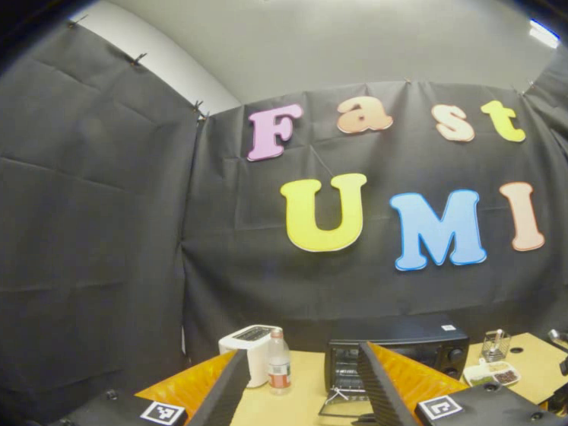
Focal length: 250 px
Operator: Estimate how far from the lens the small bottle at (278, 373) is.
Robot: About 497 millimeters.
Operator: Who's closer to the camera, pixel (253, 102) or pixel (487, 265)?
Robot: Pixel (487, 265).
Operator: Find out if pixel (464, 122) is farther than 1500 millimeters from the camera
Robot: No.
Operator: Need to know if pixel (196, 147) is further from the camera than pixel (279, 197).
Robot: Yes.
